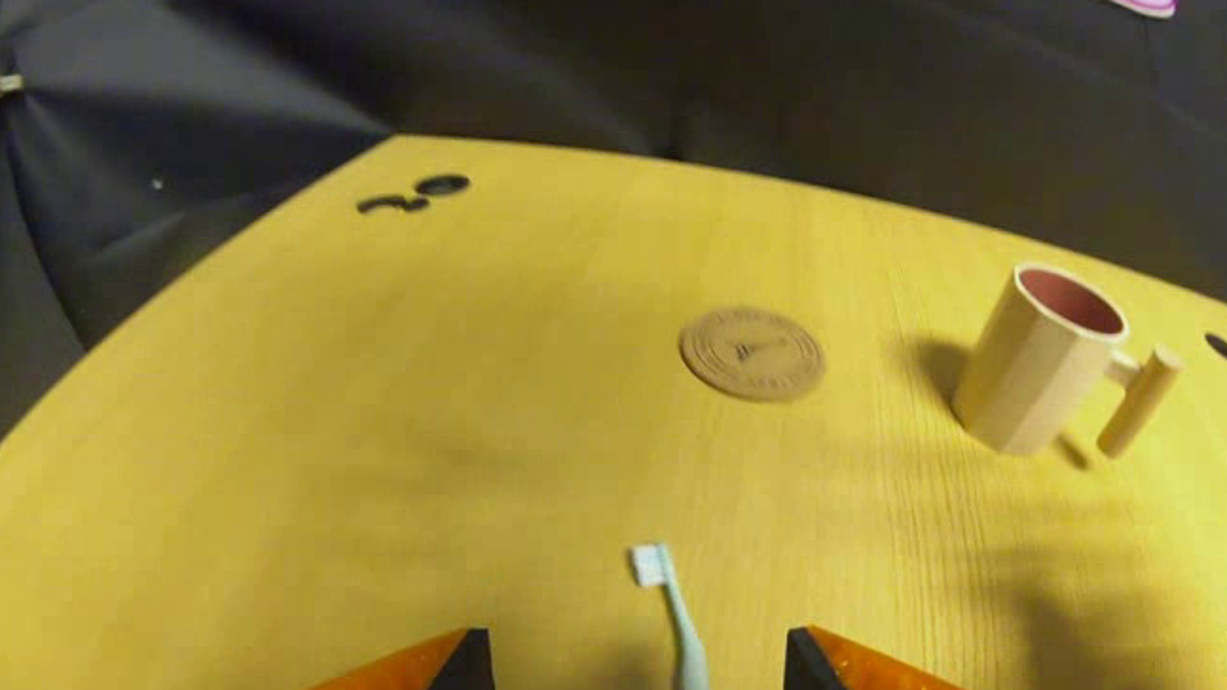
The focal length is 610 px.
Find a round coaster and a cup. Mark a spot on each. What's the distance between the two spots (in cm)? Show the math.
Round coaster: pixel (753, 355), depth ≈ 37.6 cm
Cup: pixel (1057, 326), depth ≈ 26.9 cm
Gap in the image plane ≈ 15.1 cm
Depth gap = 37.6 - 26.9 = 10.7 cm
Straight-line distance = sqrt(gap in the image plane^2 + depth gap^2) = sqrt(15.1^2 + 10.7^2) = 18.5 cm
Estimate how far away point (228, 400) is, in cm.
30.0
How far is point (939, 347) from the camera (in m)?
0.398
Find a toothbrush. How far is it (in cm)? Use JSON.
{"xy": [653, 560], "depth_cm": 25.6}
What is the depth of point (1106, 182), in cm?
47.8
